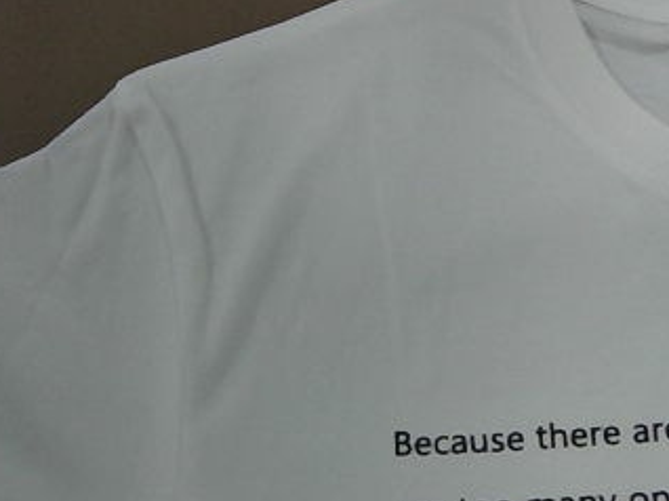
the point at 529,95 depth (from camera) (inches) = 14.4
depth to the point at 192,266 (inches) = 14.6
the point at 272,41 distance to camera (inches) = 15.3
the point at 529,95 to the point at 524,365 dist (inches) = 4.1
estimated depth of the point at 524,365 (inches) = 13.5
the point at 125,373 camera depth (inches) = 14.3
